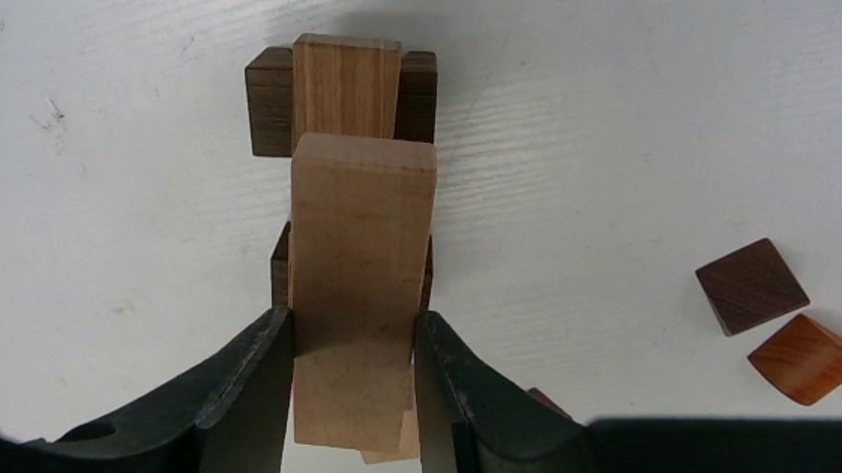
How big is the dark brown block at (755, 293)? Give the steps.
Physical span ≈ 2.9 cm
Endpoints: (735, 251), (768, 320)
Span in the image = √((768 − 735)² + (320 − 251)²) = 76 px
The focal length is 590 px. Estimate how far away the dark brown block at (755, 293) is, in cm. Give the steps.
Distance from the camera = focal length × physical span / span in the image = 590 × 2.9 / 76 = 22.5 cm
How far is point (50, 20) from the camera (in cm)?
20.4
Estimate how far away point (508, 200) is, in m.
0.229
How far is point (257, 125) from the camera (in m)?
0.189
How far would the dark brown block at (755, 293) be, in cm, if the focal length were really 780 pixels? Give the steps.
Distance from the camera = focal length × physical span / span in the image = 780 × 2.9 / 76 = 29.8 cm
